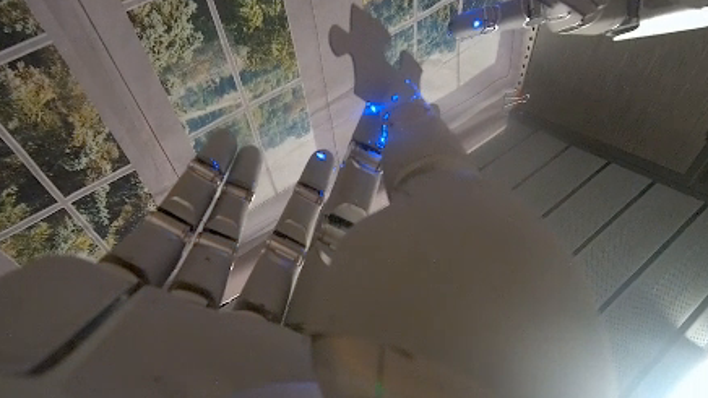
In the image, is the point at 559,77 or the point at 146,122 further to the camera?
the point at 559,77

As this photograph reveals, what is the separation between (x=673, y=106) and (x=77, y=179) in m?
2.237

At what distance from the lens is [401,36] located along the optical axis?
784mm

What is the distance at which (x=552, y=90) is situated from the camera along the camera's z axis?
217.7 cm

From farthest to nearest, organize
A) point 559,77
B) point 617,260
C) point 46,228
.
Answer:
point 559,77, point 617,260, point 46,228

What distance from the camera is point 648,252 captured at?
1.724 metres

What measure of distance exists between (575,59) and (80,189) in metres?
2.206

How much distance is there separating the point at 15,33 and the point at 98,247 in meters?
0.328

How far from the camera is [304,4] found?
2.042 feet

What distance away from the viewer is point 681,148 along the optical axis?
1.870 metres

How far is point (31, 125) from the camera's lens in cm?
45.2

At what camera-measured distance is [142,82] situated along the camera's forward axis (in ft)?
1.696

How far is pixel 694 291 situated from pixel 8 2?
2.142m

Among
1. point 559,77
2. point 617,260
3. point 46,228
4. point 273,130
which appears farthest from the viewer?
point 559,77

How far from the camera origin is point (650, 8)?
0.247m

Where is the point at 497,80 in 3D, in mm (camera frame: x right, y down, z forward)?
(372, -287, 1058)

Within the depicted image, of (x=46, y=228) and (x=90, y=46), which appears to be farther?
(x=46, y=228)

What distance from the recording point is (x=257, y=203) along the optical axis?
29.61 inches

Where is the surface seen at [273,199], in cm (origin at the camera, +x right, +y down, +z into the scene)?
(-17.8, 0.1, 77.3)

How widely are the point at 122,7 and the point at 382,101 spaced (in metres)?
0.496

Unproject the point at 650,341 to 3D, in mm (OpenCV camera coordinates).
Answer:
(1064, 490, 1462)

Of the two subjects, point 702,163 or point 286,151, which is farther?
point 702,163

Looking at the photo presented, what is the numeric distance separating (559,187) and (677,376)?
89.1 cm
